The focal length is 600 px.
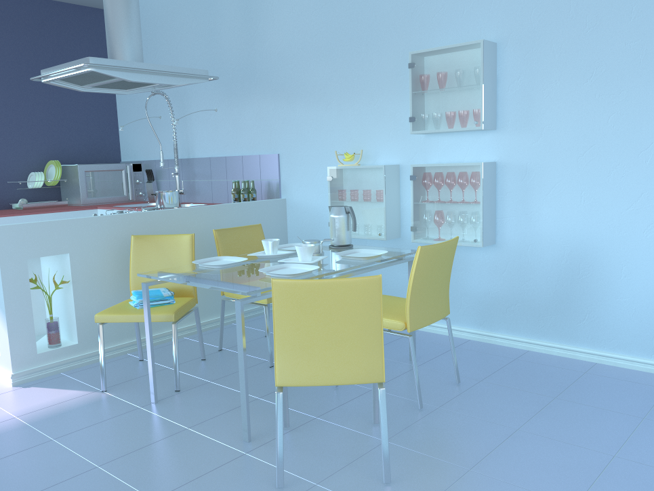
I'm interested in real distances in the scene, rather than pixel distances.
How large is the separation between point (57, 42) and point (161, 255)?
3.10 metres

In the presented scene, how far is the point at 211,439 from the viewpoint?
2330 mm

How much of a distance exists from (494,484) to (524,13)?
7.55 ft

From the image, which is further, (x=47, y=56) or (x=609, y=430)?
(x=47, y=56)

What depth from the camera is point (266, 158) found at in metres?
4.42

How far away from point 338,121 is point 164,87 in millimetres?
1208

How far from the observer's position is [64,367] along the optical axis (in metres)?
3.18

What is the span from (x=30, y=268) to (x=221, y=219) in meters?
1.15

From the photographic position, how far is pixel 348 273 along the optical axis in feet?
8.83

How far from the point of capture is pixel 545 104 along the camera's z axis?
3053 mm

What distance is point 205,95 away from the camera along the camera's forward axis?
15.8 ft

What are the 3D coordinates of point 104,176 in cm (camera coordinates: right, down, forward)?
(-194, -60, 524)

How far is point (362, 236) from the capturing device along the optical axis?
147 inches

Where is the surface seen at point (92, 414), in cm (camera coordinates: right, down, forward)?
(-102, 73, 262)

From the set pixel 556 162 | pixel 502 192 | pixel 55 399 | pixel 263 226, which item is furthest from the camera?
pixel 263 226

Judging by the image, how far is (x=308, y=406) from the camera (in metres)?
2.62

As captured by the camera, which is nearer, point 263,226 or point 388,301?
point 388,301

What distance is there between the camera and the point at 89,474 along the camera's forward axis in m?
2.10

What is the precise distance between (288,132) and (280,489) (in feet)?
9.20

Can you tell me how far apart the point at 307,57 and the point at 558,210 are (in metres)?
1.97

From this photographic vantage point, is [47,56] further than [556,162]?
Yes

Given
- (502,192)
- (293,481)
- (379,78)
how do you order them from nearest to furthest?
(293,481)
(502,192)
(379,78)

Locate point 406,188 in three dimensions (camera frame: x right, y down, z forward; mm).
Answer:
(488, -345, 3665)
